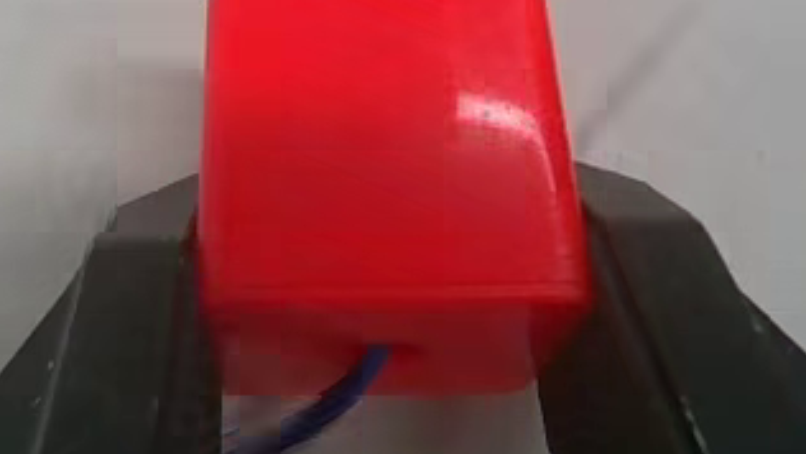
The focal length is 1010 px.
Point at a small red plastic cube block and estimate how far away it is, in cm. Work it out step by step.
Location: (391, 200)
Endpoints: (201, 187), (571, 182)
Span in the image = √((571 − 201)² + (187 − 182)²) = 370 px
True span ≈ 2.9 cm
Distance = focal length × true span / span in the image = 1010 × 2.9 / 370 = 7.9 cm
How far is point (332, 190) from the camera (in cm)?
7.8
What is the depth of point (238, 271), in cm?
7.6
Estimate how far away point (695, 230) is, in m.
0.07
